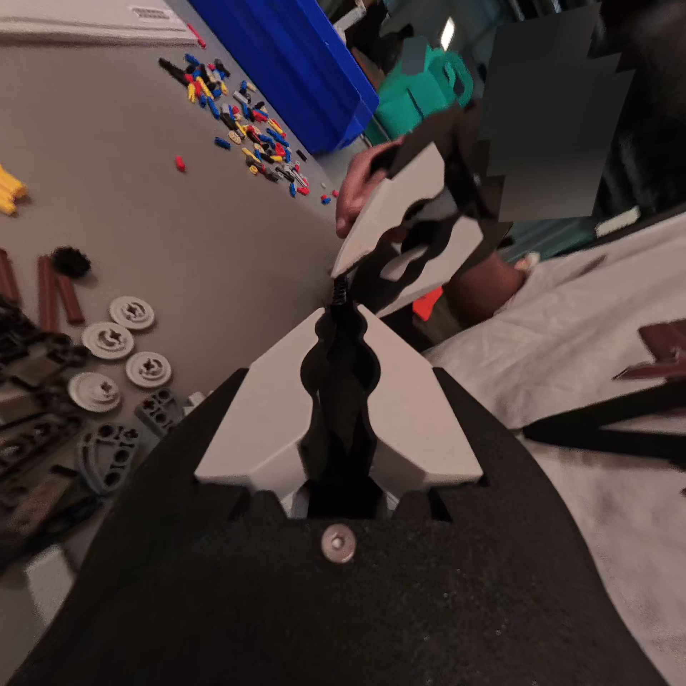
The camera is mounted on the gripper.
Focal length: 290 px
What distance separates the blue bin @ (297, 66) from the camera? A rough figure will do. Say it as you would aloud. Answer: Thirty-seven centimetres.
what is distance of the long black Lego beam @ (341, 293) to the camera
A rough figure will do. Say it as you would aloud. Answer: Fourteen centimetres.
How far away does point (171, 21) sit from the point where this was shot? A rough figure will do. Say it as you would aloud. Answer: Thirty centimetres.
Say the depth of point (264, 473). A rough figure will do. Say it as you would aloud. Answer: Six centimetres.
Would you say point (524, 297) is behind point (103, 163), depth-wise, from the camera's view? Write 1 for yes and 0 for no. Answer: 1
Point (562, 319): less than 10 centimetres from camera? Write 1 for yes and 0 for no. Answer: 0
